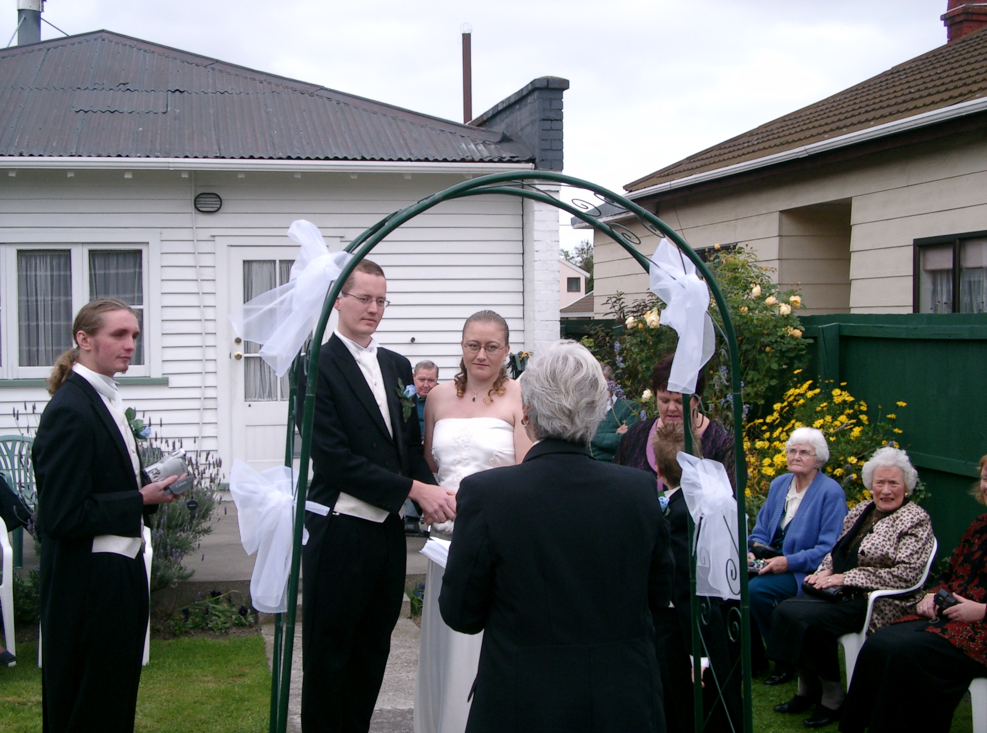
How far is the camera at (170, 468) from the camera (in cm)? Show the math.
Endpoints: (148, 477), (185, 453)
Actual size ≈ 13.3 cm
Apparent size = sqrt((185 - 148)^2 + (477 - 453)^2) = 44 px
Focal length ≈ 1420 px
Depth = focal length * actual size / apparent size = 1420 * 13.3 / 44 = 429.2 cm
